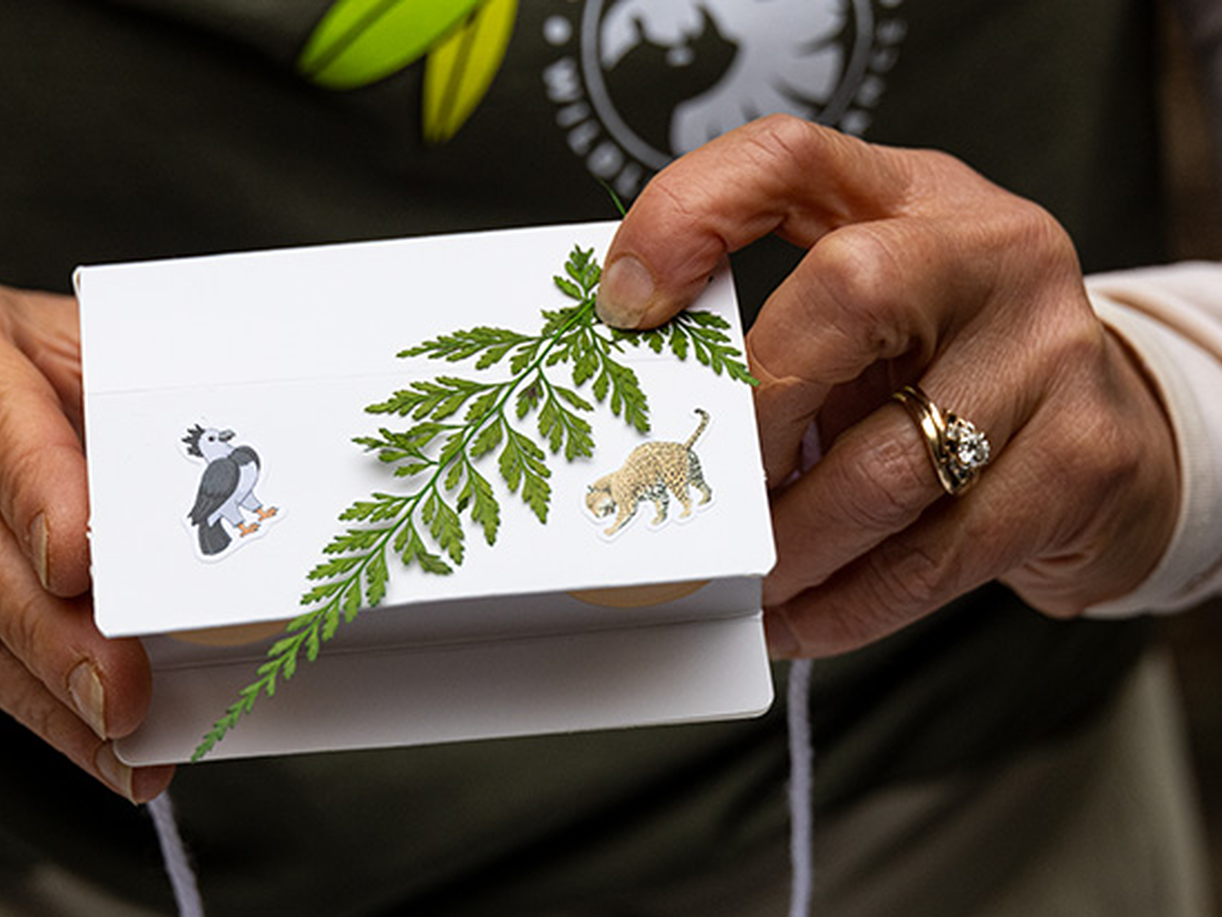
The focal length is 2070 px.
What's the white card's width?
Around 10.7 centimetres across.
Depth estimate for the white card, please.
Roughly 31.5 centimetres from the viewpoint.
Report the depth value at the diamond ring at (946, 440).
Maybe 34.1 centimetres.
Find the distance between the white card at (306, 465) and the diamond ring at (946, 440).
Straight line: 10.7 centimetres.
